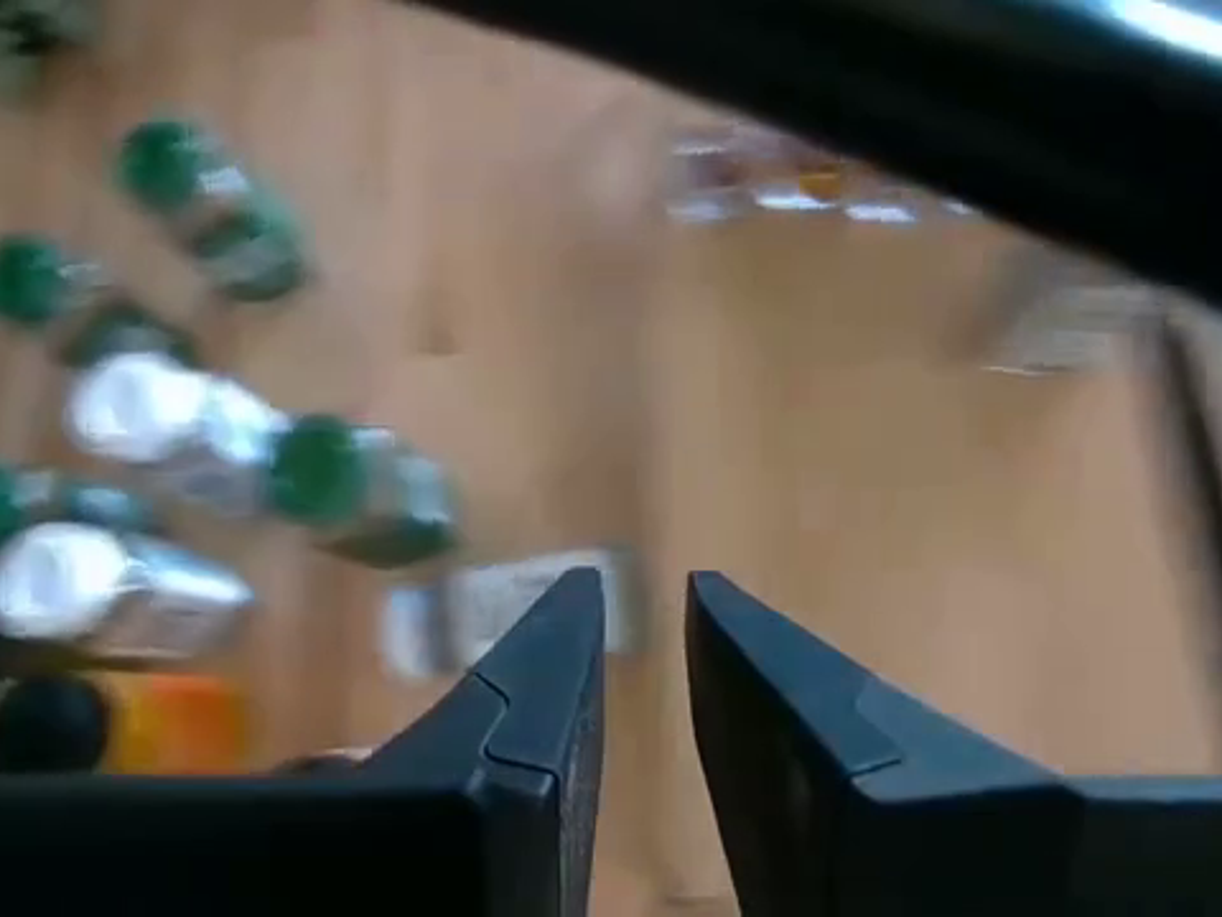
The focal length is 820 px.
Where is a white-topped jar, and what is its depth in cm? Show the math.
Position in the image: (166, 419)
Endpoints: (154, 482), (198, 370)
Size in the image = sqrt((198 - 154)**2 + (482 - 370)**2) = 120 px
Actual size ~ 5.2 cm
Distance = focal length * actual size / size in the image = 820 * 5.2 / 120 = 35.5 cm
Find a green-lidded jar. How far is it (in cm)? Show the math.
Position in the image: (230, 220)
Endpoints: (138, 126), (292, 289)
Size in the image = sqrt((292 - 138)**2 + (289 - 126)**2) = 224 px
Actual size ~ 10.8 cm
Distance = focal length * actual size / size in the image = 820 * 10.8 / 224 = 39.5 cm
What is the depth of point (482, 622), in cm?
34.8
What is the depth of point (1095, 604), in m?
0.30
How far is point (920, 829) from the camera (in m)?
0.05
